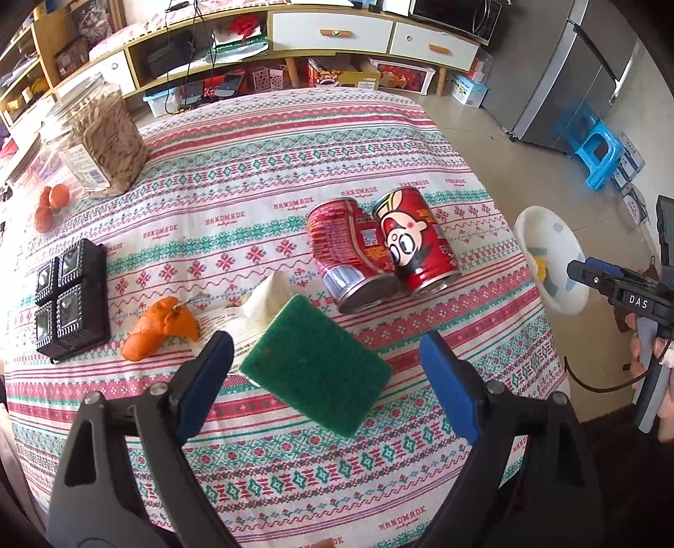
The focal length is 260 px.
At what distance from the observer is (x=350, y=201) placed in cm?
20.5

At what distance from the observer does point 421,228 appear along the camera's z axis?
192 millimetres

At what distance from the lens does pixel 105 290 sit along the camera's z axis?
18.8cm

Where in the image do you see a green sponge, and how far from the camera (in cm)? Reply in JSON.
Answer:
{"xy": [316, 365], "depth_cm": 14.3}

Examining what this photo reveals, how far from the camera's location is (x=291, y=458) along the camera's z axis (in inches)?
5.97

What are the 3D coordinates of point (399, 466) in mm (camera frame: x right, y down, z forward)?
(58, 156, 151)

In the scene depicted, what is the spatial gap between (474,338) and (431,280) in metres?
0.084

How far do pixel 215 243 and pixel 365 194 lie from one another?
160 millimetres

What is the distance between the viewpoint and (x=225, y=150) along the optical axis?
0.917 feet

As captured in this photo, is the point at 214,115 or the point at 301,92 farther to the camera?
the point at 301,92

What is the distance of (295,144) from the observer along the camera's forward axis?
292mm

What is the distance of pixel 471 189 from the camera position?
29.9 centimetres

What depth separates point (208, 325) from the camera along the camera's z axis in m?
0.184

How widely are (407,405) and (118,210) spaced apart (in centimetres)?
36.0

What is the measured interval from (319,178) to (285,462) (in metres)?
0.270

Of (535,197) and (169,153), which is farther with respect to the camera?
(535,197)

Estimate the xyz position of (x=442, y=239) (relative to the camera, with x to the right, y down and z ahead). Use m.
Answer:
(0.092, -0.020, 0.190)

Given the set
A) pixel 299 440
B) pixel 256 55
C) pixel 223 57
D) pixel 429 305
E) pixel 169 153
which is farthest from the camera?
pixel 256 55
